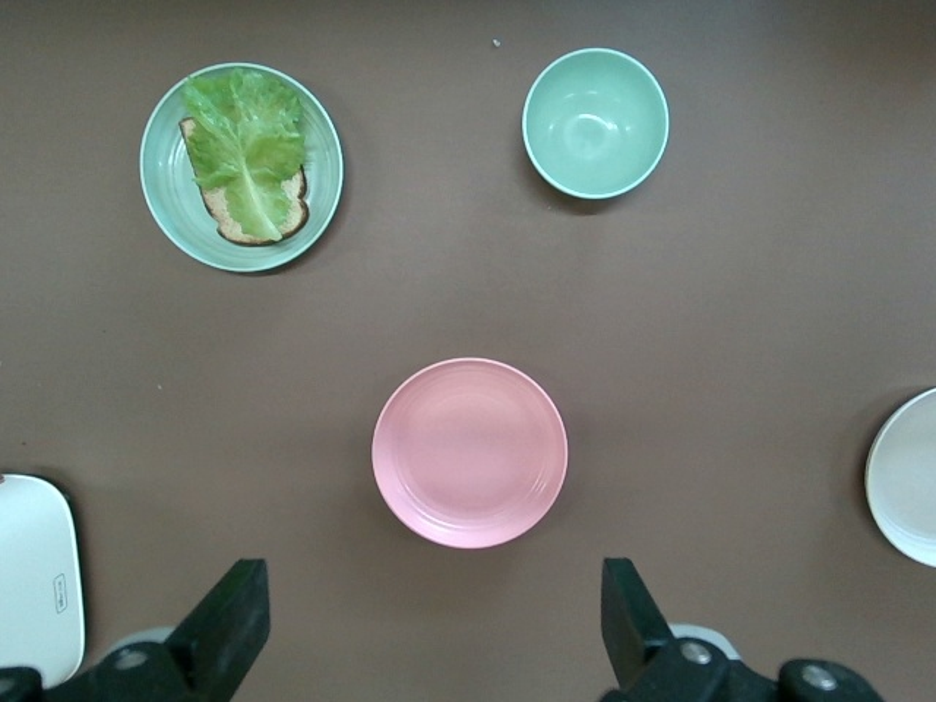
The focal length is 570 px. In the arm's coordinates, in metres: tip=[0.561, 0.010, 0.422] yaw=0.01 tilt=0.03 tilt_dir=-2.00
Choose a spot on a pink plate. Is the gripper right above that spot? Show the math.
Pink plate: at (470, 454)
Spot straight below the gripper: (468, 369)
Error right in the picture ≈ 0.000 m
Error up in the picture ≈ -0.090 m
Picture right, in the arm's axes = (cos(yaw), sin(yaw)) = (cos(0.01), sin(0.01)) = (1.000, 0.010)
Picture up, in the arm's axes = (-sin(yaw), cos(yaw)) = (-0.010, 1.000)
Move = error right · picture right + error up · picture up = 0.000 · (1.000, 0.010) + (-0.090) · (-0.010, 1.000) = (0.001, -0.090) m
Target = tip + move = (0.561, 0.010) + (0.001, -0.090) = (0.562, -0.080) m
Distance to move = √(0.001² + (-0.090)²) = 0.090 m
Lined up (within 0.02 m)? 0.090 ≥ 0.02, so no
